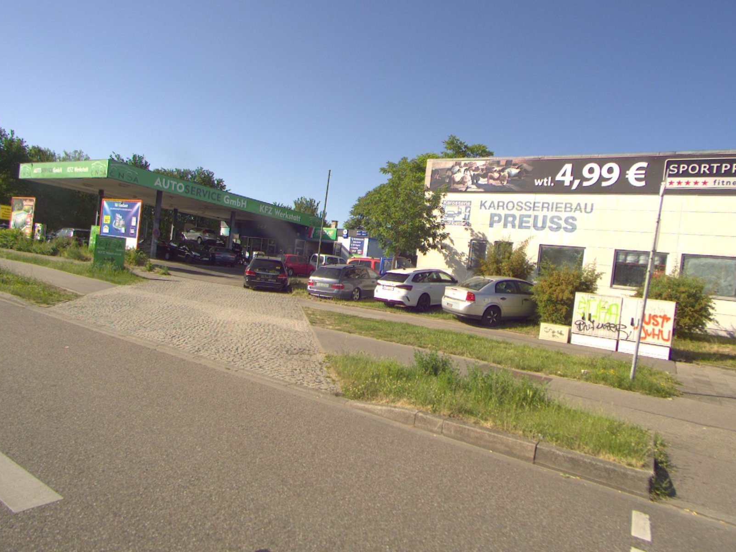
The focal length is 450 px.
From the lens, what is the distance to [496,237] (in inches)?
747

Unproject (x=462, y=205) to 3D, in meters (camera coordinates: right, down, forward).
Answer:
(4.13, -2.97, 19.90)

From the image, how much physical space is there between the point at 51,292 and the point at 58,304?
6.05 ft

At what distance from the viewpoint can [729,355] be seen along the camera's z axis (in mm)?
11376

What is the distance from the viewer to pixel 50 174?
31.9 m

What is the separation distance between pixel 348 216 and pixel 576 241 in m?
33.7

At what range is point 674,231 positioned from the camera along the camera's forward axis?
1553cm

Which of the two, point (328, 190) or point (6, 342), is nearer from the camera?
point (6, 342)

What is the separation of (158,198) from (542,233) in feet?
88.1

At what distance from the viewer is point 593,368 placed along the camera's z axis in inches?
359

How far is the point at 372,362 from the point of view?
7.31m

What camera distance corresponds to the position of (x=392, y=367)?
6806mm

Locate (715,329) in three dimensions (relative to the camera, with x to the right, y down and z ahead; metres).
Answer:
(11.54, 1.71, 14.73)

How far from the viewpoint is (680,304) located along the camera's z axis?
508 inches

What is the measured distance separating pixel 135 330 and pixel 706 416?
395 inches

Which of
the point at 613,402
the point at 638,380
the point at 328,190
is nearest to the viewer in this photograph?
the point at 613,402

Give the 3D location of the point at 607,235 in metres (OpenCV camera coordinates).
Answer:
(8.90, -1.45, 16.68)

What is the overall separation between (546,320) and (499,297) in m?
1.62

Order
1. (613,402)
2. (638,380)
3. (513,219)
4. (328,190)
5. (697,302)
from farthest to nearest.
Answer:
1. (328,190)
2. (513,219)
3. (697,302)
4. (638,380)
5. (613,402)

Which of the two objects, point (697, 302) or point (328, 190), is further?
point (328, 190)

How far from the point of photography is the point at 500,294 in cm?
1396

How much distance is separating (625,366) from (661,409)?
2.70 m

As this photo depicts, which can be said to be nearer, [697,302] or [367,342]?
[367,342]
